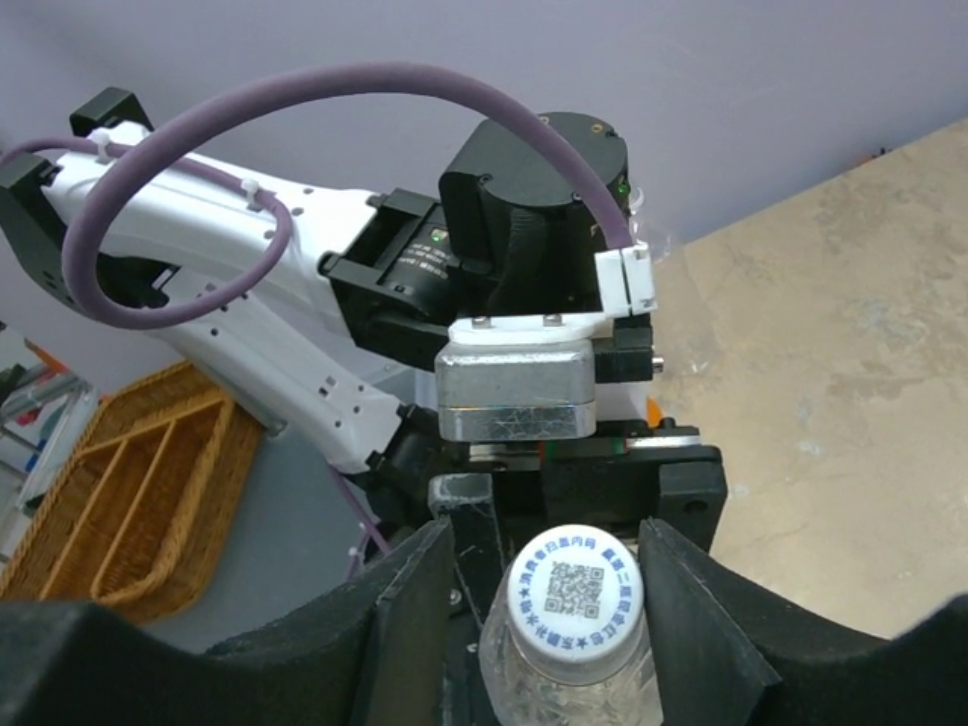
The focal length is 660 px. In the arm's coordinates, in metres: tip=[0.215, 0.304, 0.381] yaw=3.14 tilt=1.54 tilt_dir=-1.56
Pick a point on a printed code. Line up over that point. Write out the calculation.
Printed code: pixel (573, 596)
Going straight down, the gripper lands at: (545, 532)
Gap right in the image ~ 0.005 m
Gap up in the image ~ -0.015 m
Image right, in the arm's axes = (cos(yaw), sin(yaw)) = (cos(3.14), sin(3.14)) = (-1.000, 0.002)
Image up, in the arm's axes = (-sin(yaw), cos(yaw)) = (-0.002, -1.000)
Move = gap right * image right + gap up * image up = 0.005 * (-1.000, 0.002) + (-0.015) * (-0.002, -1.000) = (-0.005, 0.015) m
Target = tip + move = (0.215, 0.304) + (-0.005, 0.015) = (0.210, 0.319) m
Length of the move = sqrt((-0.005)**2 + 0.015**2) = 0.016 m
Lined up before moving (within 0.02 m)? 0.016 < 0.02, so yes
